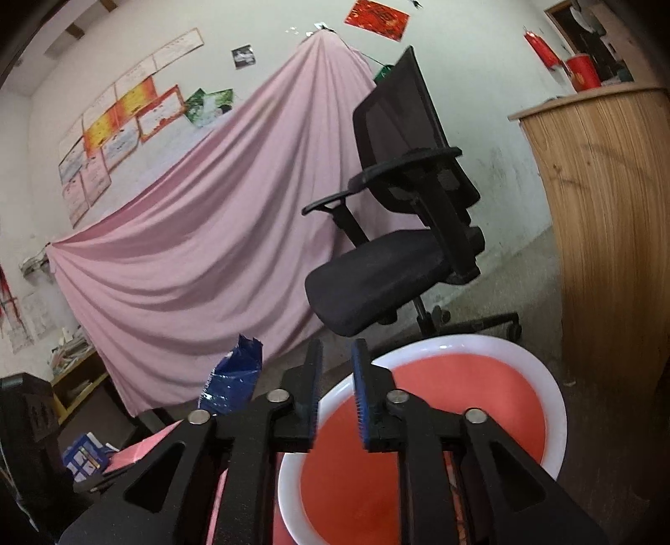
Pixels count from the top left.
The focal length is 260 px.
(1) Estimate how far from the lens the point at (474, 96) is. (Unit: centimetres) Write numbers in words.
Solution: one hundred two centimetres
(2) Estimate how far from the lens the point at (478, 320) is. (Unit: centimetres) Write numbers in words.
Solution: seventy-five centimetres
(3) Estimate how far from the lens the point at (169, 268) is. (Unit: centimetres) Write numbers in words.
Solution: ninety-four centimetres
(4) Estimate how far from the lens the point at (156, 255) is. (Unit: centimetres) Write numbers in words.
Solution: ninety-four centimetres
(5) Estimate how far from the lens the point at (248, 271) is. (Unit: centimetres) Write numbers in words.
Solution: one hundred centimetres
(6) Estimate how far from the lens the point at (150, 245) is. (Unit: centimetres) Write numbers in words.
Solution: ninety-two centimetres
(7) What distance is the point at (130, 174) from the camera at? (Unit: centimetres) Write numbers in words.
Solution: eighty-eight centimetres
